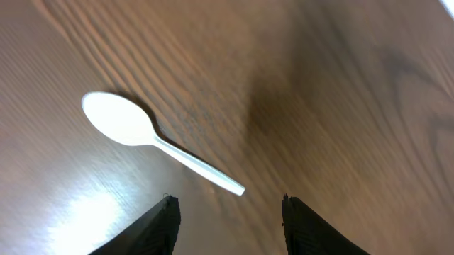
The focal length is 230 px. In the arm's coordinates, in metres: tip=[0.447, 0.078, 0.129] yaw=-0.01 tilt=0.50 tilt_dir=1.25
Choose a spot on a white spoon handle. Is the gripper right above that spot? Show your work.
White spoon handle: at (202, 168)
Where the gripper would land: (205, 163)
Offset right in the picture ≈ -0.003 m
Offset up in the picture ≈ -0.005 m
Picture right, in the arm's axes = (cos(yaw), sin(yaw)) = (cos(-0.01), sin(-0.01)) = (1.000, -0.010)
Picture up, in the arm's axes = (-sin(yaw), cos(yaw)) = (0.010, 1.000)
Move = offset right × picture right + offset up × picture up = -0.003 × (1.000, -0.010) + (-0.005) × (0.010, 1.000) = (-0.003, -0.005) m
New position = tip + move = (0.447, 0.078) + (-0.003, -0.005) = (0.444, 0.073) m
Distance to move = √((-0.003)² + (-0.005)²) = 0.006 m
Lined up (within 0.02 m)? 0.006 < 0.02, so yes
